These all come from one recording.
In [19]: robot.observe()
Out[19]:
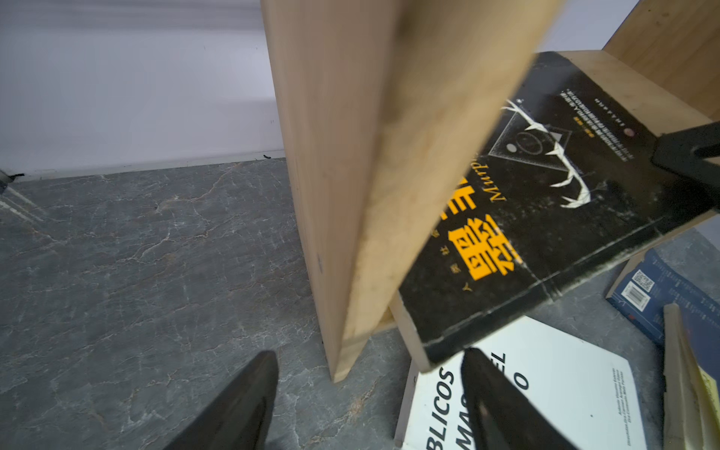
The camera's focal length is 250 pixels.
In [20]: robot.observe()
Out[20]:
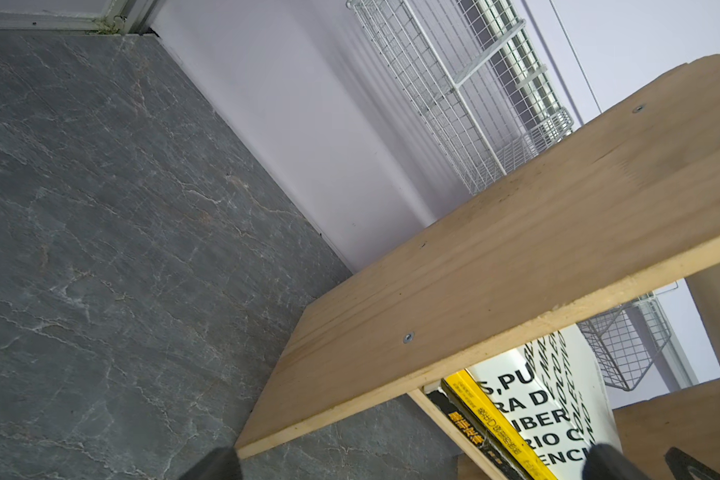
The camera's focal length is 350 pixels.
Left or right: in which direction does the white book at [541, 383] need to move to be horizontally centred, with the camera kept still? left
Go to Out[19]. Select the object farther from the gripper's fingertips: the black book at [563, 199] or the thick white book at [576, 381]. thick white book
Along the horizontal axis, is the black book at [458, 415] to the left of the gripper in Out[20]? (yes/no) No
